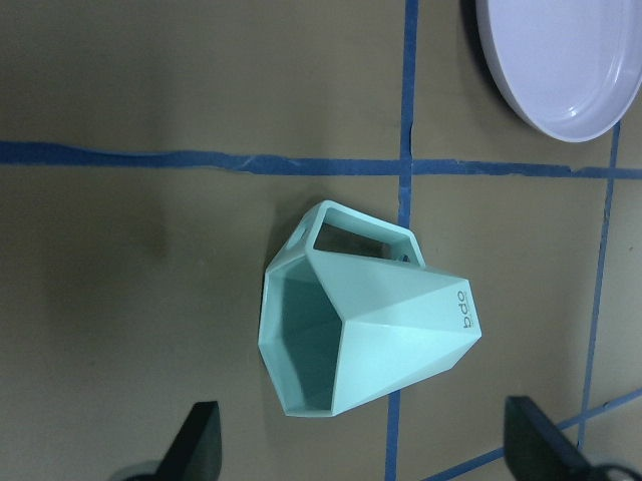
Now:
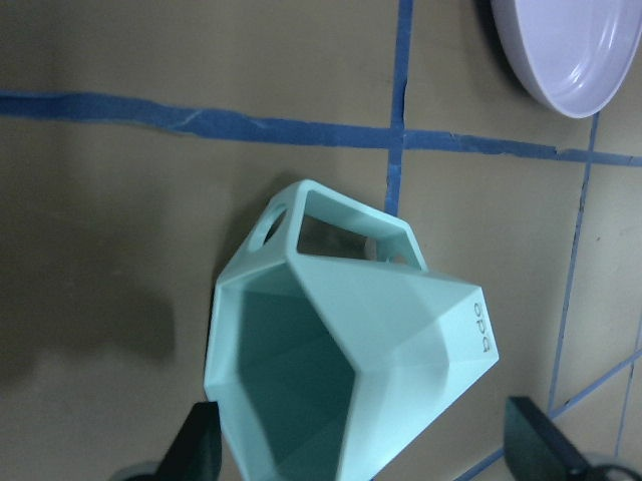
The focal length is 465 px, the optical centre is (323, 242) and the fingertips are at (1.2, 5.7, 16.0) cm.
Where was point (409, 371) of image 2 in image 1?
[388, 328]
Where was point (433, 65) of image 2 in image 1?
[436, 109]
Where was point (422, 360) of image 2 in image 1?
[399, 323]
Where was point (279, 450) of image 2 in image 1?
[308, 390]
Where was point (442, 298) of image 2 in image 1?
[424, 284]
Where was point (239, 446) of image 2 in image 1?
[280, 385]
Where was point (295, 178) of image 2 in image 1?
[321, 199]
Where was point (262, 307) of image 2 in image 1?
[296, 290]
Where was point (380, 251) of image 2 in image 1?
[392, 252]
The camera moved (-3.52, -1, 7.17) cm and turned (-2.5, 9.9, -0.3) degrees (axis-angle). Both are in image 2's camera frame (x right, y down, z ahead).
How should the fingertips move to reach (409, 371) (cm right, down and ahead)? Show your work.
Same point in image 1: (388, 328)
Lens distortion: small
Corrected for the turn = (388, 328) rotated by (2.5, -9.9, 0.3) degrees = (307, 307)
Disparity in x = 307 − 409 = -102 px
Pixels from centre = 307 − 323 = -16 px
Depth = (focal length × move right − pixels from centre × move ahead) / disparity = (465 × (-3.52) − (-16) × 7.17) / (-102) = (-1636.8 − (-114.72)) / (-102) = -1522.08 / (-102) = 14.9 cm
Right of the camera = (x − centre x) × depth / focal length = (409 − 323) × 14.9 / 465 = 2.8 cm
Down from the camera = (y − centre y) × depth / focal length = (371 − 242) × 14.9 / 465 = 4.1 cm
Offset = (right, down, depth) − fingertips = (2.8, 4.1, 14.9) − (1.2, 5.7, 16.0) = (1.6, -1.6, -1.1) cm
Would closing now pinch that exact spot? maybe
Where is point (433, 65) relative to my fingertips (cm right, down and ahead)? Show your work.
Same point in image 1: (436, 109)
Lens distortion: small
Corrected for the turn = (436, 109) rotated by (2.5, -9.9, 0.3) degrees = (355, 91)
Disparity in x = 355 − 433 = -78 px
Pixels from centre = 355 − 323 = 32 px
Depth = (focal length × move right − pixels from centre × move ahead) / disparity = (465 × (-3.52) − 32 × 7.17) / (-78) = (-1636.8 − 229.44) / (-78) = -1866.24 / (-78) = 23.9 cm
Right of the camera = (x − centre x) × depth / focal length = (433 − 323) × 23.9 / 465 = 5.7 cm
Down from the camera = (y − centre y) × depth / focal length = (65 − 242) × 23.9 / 465 = -9.1 cm
Offset = (right, down, depth) − fingertips = (5.7, -9.1, 23.9) − (1.2, 5.7, 16.0) = (4.5, -14.8, 7.9) cm
Would closing now pinch that exact spot? no
